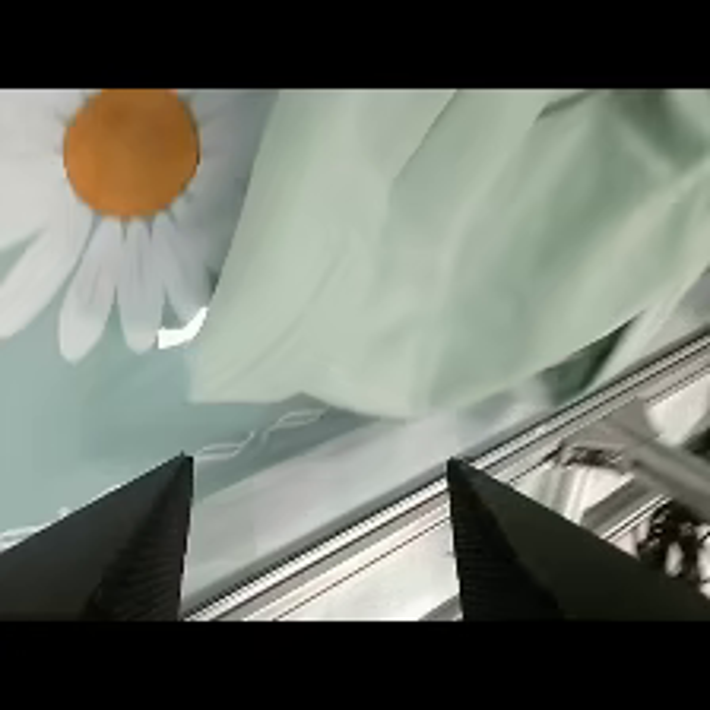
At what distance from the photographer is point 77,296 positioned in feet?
0.69

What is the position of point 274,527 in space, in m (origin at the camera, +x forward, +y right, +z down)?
(0.313, -0.023, 0.066)

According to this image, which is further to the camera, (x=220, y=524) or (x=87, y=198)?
(x=220, y=524)

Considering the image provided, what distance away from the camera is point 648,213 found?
0.39 meters

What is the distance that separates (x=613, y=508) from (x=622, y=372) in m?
0.12

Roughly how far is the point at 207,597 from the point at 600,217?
0.825 ft

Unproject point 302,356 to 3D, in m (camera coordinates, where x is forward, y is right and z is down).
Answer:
(0.277, -0.010, -0.004)

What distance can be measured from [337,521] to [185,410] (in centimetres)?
11.5

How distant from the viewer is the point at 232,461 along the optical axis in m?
0.28

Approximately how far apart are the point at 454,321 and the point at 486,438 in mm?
89

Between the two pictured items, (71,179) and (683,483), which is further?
(683,483)

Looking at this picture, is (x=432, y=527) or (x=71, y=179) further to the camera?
(x=432, y=527)

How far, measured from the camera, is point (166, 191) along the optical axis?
21.4 cm

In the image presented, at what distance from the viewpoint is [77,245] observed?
204mm

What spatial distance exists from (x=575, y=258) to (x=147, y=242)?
0.23m

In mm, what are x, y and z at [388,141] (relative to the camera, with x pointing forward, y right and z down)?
(260, 20, -77)

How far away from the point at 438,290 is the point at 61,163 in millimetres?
166

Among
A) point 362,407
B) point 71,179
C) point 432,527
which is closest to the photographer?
point 71,179

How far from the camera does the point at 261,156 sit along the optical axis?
230 mm

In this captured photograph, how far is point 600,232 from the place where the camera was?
0.37 metres

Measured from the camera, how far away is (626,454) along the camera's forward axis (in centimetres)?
40.7

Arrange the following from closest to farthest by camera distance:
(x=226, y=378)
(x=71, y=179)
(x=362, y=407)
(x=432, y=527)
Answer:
(x=71, y=179), (x=226, y=378), (x=362, y=407), (x=432, y=527)

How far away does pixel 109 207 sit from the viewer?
0.672 ft
